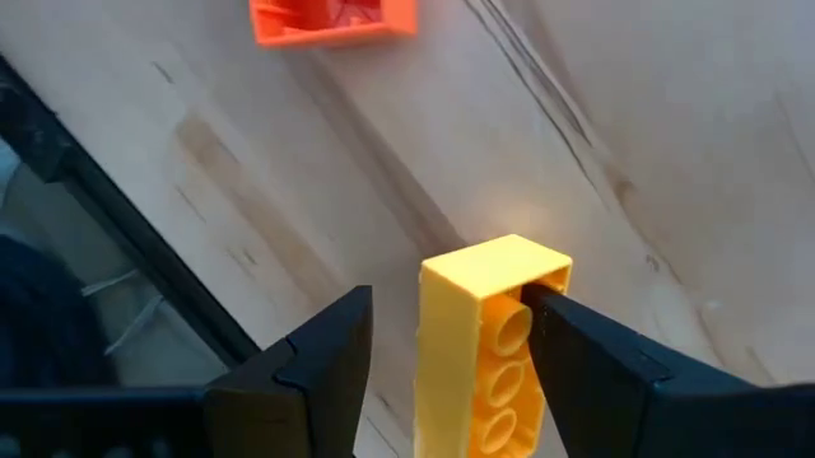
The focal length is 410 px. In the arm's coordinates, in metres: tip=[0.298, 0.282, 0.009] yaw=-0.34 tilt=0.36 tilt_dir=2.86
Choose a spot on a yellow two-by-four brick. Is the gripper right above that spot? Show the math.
Yellow two-by-four brick: pixel (490, 336)
Where the gripper would land: (455, 299)
Offset right in the image ≈ 0.013 m
Offset up in the image ≈ 0.002 m
Image right, in the arm's axes = (cos(yaw), sin(yaw)) = (cos(-0.34), sin(-0.34)) = (0.943, -0.333)
Image up, in the arm's axes = (-sin(yaw), cos(yaw)) = (0.333, 0.943)
Move = offset right * image right + offset up * image up = 0.013 * (0.943, -0.333) + 0.002 * (0.333, 0.943) = (0.013, -0.002) m
Target = tip + move = (0.298, 0.282) + (0.013, -0.002) = (0.311, 0.280) m
Length of the move = sqrt(0.013^2 + (-0.002)^2) = 0.013 m
Lined up (within 0.02 m)? 0.013 < 0.02, so yes
